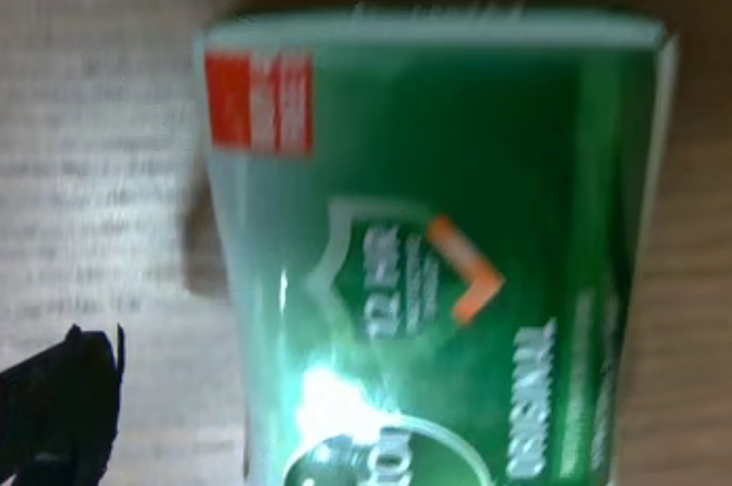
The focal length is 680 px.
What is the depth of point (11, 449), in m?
0.073
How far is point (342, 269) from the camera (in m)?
0.078
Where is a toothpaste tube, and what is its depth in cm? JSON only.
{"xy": [433, 137], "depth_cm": 7.4}
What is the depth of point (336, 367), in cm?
8.2
